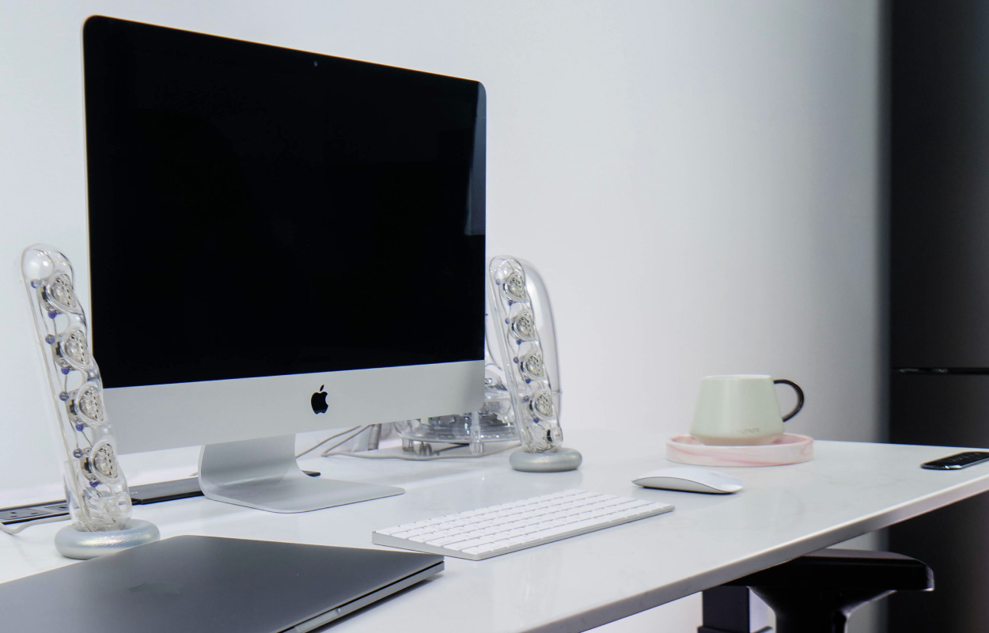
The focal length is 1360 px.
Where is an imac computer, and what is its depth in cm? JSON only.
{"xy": [277, 250], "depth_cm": 130.3}
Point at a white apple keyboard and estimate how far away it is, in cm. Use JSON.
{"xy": [517, 525], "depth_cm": 111.9}
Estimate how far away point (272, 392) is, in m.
1.29
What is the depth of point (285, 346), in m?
1.30
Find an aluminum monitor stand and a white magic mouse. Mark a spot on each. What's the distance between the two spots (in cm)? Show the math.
Aluminum monitor stand: pixel (274, 479), depth ≈ 137.0 cm
White magic mouse: pixel (689, 481), depth ≈ 126.1 cm
Gap across the image ≈ 40.4 cm
Depth gap = 137.0 − 126.1 = 10.9 cm
Total distance = √(gap across the image² + depth gap²) = √(40.4² + 10.9²) = 41.8 cm
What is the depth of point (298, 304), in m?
1.32
